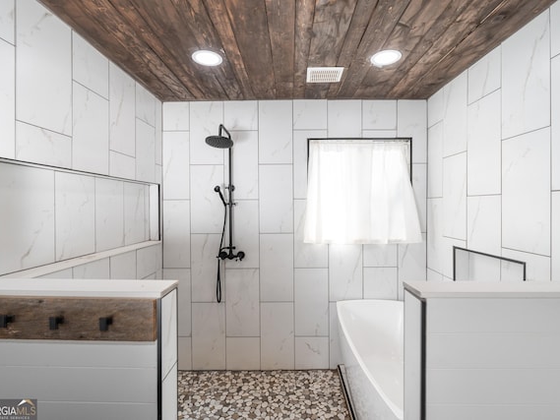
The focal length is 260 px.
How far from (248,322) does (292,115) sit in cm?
185

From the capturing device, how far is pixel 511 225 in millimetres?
1376

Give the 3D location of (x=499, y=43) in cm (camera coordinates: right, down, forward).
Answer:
(124, -94, 143)

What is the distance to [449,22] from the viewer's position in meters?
1.27

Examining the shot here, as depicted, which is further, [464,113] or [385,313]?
[385,313]

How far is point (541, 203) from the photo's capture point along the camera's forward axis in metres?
1.19

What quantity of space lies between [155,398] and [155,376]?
0.07m

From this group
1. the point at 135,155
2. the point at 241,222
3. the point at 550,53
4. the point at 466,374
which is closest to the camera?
the point at 466,374

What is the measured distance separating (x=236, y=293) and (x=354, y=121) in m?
1.82

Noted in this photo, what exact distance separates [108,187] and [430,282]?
1.99 metres

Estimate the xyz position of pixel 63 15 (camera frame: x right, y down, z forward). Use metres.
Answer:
(-1.05, -0.95, 1.31)

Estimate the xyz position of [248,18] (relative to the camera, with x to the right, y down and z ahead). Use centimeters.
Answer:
(-15, -93, 128)

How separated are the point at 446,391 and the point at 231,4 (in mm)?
1718

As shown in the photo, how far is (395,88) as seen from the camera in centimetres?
201

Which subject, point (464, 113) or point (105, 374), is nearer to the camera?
point (105, 374)

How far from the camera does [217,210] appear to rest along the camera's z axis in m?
2.32

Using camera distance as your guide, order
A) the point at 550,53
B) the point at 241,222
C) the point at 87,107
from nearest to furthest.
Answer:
the point at 550,53 → the point at 87,107 → the point at 241,222

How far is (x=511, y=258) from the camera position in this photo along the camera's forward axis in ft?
4.55

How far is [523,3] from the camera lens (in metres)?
1.13

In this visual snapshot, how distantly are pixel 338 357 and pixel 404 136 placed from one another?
202 cm

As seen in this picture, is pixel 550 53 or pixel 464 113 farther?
pixel 464 113

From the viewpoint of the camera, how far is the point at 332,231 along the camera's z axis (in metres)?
2.21

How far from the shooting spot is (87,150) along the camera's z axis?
1515 mm
